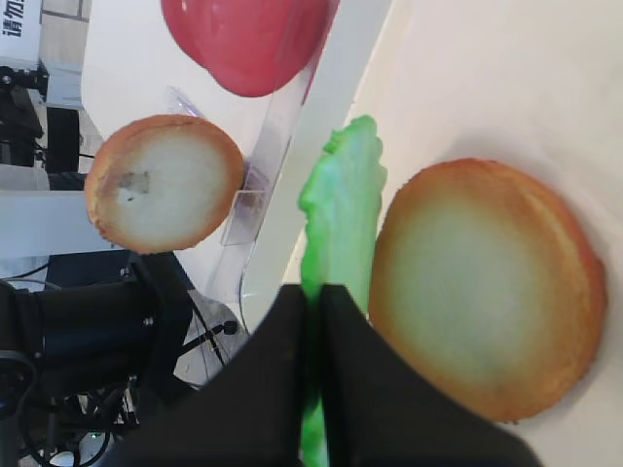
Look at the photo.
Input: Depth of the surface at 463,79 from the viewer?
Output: 198 millimetres
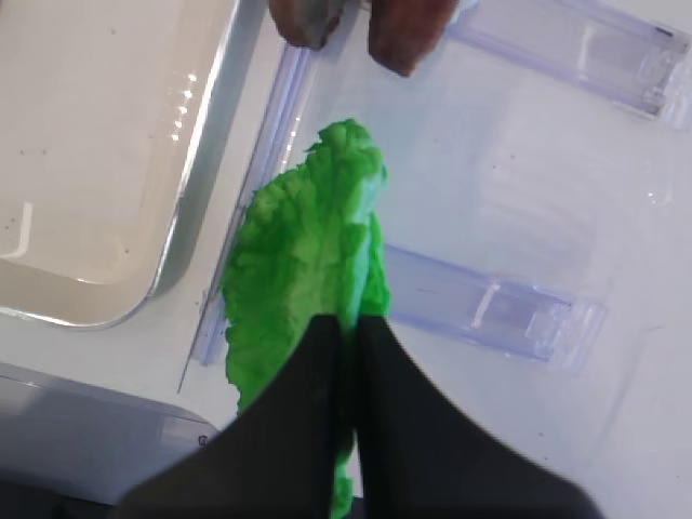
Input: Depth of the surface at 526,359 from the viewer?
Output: 264 millimetres
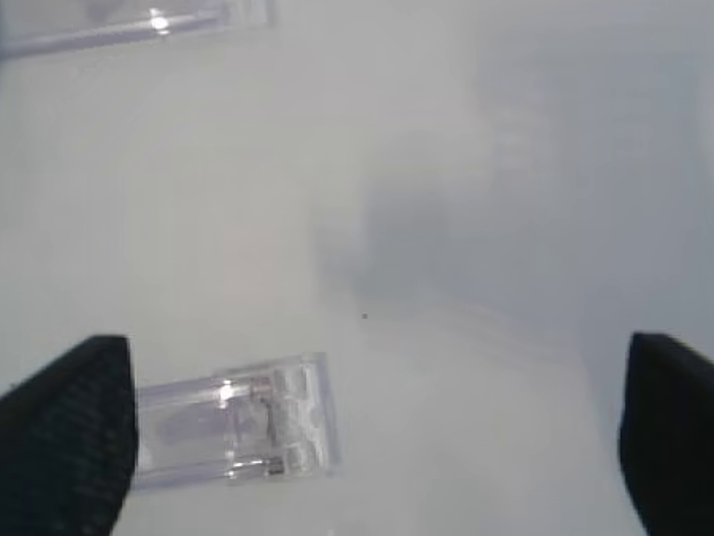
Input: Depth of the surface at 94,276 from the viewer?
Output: 260 millimetres
